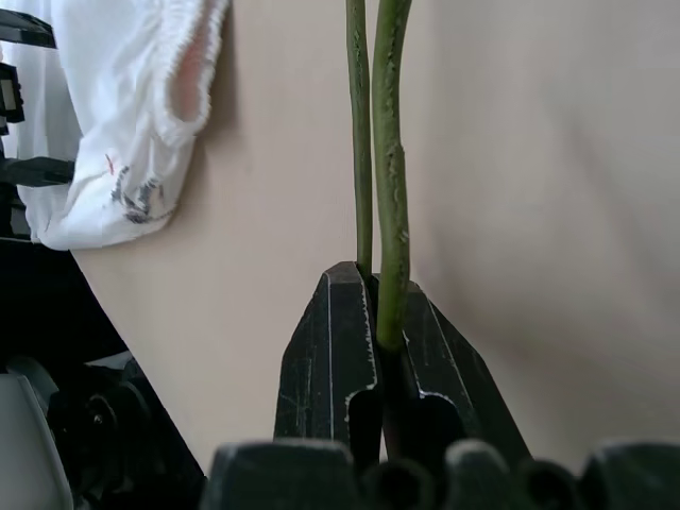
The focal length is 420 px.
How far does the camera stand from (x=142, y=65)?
0.595ft

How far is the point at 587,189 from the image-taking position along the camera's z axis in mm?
94

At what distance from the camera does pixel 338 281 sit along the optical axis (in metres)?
0.083

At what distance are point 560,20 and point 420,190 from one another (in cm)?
5.1

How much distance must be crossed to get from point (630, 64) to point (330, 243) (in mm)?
91

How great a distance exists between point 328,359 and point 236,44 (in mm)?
147

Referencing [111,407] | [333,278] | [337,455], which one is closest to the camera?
[337,455]

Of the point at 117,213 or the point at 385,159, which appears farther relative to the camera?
the point at 117,213

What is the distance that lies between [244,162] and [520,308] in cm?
11.6

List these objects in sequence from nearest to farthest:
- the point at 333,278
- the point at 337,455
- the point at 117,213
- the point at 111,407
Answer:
the point at 337,455
the point at 333,278
the point at 117,213
the point at 111,407

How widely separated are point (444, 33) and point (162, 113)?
0.374 ft

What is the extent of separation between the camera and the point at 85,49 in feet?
0.674

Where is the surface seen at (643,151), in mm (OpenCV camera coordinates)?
(64, -21, 87)

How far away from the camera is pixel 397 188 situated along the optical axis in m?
0.061

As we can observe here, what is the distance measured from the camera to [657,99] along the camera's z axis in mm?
85

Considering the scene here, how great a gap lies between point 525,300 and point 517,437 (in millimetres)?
53

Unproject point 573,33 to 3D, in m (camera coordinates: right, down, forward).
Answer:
(0.053, -0.049, 0.094)

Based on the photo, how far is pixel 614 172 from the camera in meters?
0.091

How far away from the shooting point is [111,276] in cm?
26.3

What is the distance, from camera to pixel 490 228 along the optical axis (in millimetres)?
109

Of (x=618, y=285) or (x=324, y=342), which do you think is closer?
(x=324, y=342)

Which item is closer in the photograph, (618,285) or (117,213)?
(618,285)

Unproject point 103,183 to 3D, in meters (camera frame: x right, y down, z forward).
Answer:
(-0.109, -0.032, 0.194)
